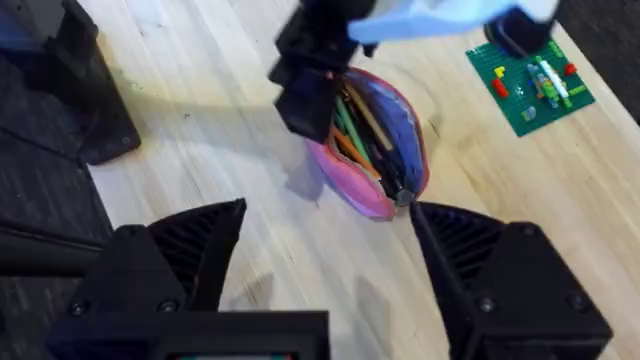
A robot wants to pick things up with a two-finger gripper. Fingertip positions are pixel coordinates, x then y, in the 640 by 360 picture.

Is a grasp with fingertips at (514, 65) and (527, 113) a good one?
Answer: No

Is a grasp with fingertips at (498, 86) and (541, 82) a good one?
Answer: No

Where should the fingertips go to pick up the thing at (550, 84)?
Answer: [[526, 89], [568, 85]]

